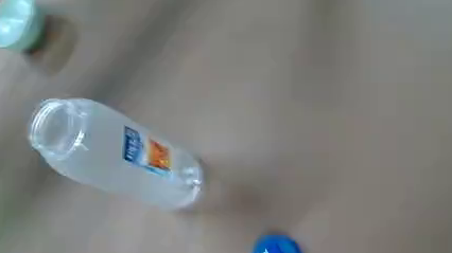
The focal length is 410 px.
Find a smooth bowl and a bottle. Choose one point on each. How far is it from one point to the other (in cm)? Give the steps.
Smooth bowl: at (15, 30), depth ≈ 86.0 cm
Bottle: at (98, 147), depth ≈ 42.3 cm
Offset in the image plane ≈ 41.5 cm
Depth offset = 86.0 - 42.3 = 43.7 cm
Distance = √(offset in the image plane² + depth offset²) = √(41.5² + 43.7²) = 60.3 cm
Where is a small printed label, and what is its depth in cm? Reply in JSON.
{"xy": [142, 151], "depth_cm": 47.4}
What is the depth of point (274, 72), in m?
0.580
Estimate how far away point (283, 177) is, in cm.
53.6
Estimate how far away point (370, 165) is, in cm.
48.6
